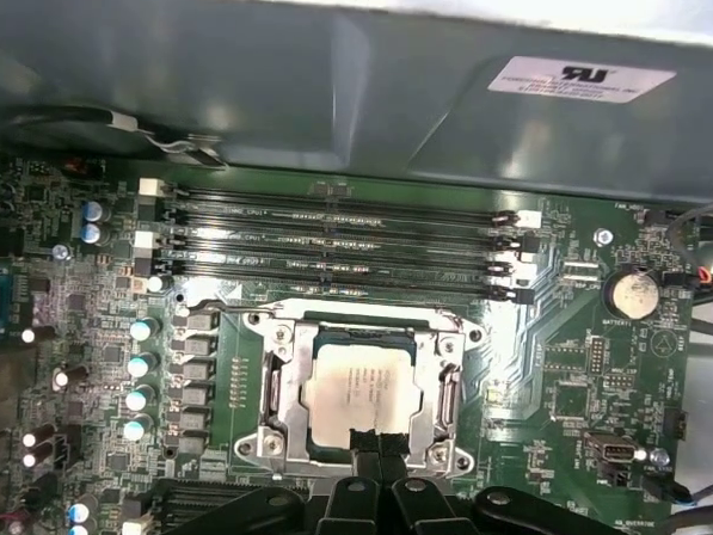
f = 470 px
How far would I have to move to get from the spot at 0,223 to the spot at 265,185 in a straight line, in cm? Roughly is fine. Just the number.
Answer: 11
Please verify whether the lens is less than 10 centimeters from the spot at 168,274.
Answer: No
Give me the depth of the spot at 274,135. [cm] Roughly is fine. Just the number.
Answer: 16
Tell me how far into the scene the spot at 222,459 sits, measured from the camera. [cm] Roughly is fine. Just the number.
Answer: 20
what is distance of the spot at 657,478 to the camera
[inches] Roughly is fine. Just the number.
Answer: 8
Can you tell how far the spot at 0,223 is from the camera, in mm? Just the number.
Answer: 195
